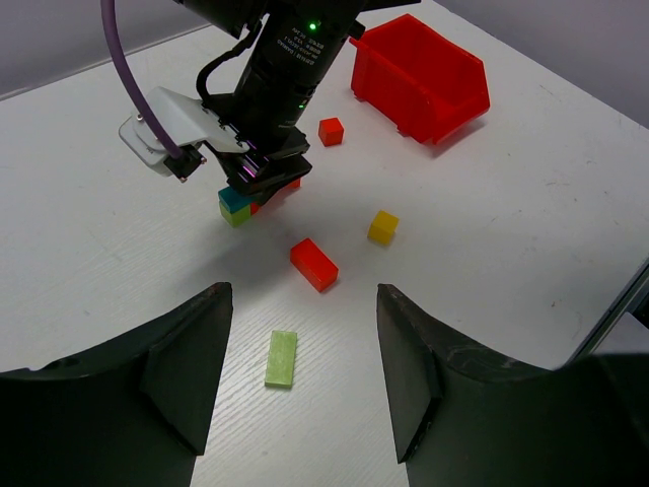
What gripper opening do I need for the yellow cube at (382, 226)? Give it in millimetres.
About 28 millimetres, judging by the image.
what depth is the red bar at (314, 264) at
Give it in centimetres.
About 41.0 centimetres.
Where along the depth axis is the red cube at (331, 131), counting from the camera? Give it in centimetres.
Estimated at 51.3 centimetres.
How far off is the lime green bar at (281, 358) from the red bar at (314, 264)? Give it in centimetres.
About 10.0 centimetres apart.
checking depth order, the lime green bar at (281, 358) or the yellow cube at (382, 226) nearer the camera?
The lime green bar sits closer.
